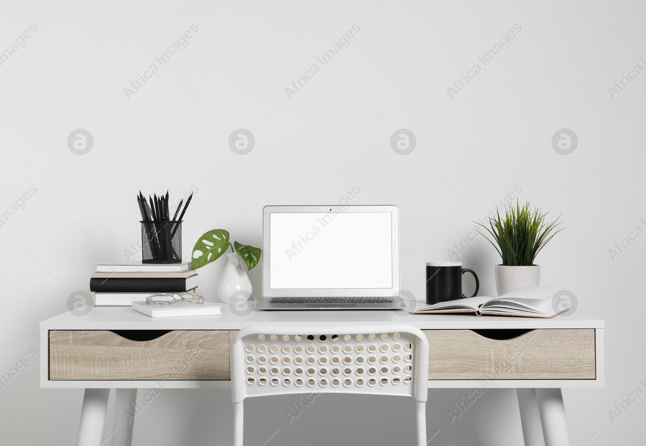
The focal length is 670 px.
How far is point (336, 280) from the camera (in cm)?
160.4
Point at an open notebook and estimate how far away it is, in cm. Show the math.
Position in the image: (504, 304)
Edge pixels: (411, 312), (568, 308)
Span in pixels = sqrt((568 - 411)**2 + (312 - 308)**2) = 157 px
Physical span ~ 33.4 cm
Distance from the camera = focal length * physical span / span in pixels = 670 * 33.4 / 157 = 142.5 cm
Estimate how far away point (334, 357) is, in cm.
123.8
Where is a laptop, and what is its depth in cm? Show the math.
Position in the image: (330, 258)
Edge pixels: (263, 258), (399, 257)
Span in pixels = sqrt((399 - 263)**2 + (258 - 257)**2) = 136 px
Physical span ~ 32.4 cm
Distance from the camera = focal length * physical span / span in pixels = 670 * 32.4 / 136 = 159.6 cm
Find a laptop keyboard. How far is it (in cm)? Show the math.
Position in the image: (331, 300)
Edge pixels: (271, 300), (391, 300)
Span in pixels = 391 - 271 = 120 px
Physical span ~ 28.3 cm
Distance from the camera = focal length * physical span / span in pixels = 670 * 28.3 / 120 = 158.0 cm
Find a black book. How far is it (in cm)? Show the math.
Position in the image: (143, 285)
Edge pixels: (90, 285), (197, 282)
Span in pixels = sqrt((197 - 90)**2 + (285 - 282)**2) = 107 px
Physical span ~ 25.1 cm
Distance from the camera = focal length * physical span / span in pixels = 670 * 25.1 / 107 = 157.2 cm
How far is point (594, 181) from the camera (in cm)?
177.8
